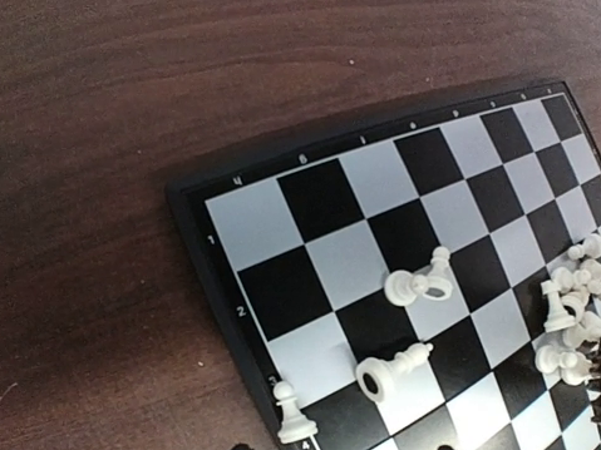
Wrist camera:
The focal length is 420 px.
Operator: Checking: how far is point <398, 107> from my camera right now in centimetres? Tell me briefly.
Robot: Point <398, 107> sits about 23.1 centimeters away.
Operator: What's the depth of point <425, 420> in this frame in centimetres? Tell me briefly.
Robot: 17.5 centimeters or so.
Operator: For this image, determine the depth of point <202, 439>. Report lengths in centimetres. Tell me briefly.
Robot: Somewhere near 16.7 centimeters.
